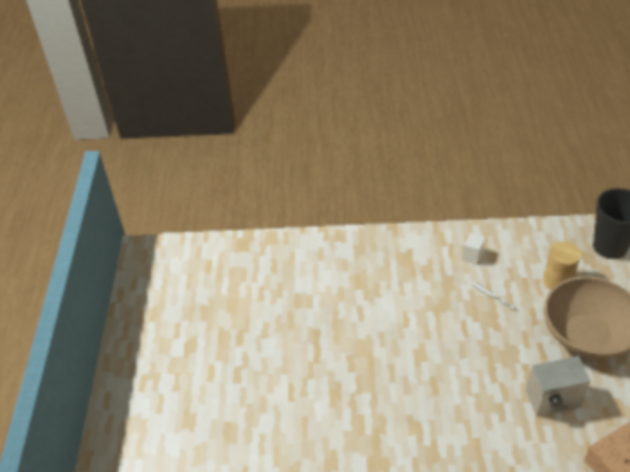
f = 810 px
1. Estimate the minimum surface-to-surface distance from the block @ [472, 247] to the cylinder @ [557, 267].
9.5 cm
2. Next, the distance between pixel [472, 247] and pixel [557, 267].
12.5 cm
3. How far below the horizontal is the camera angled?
46 deg
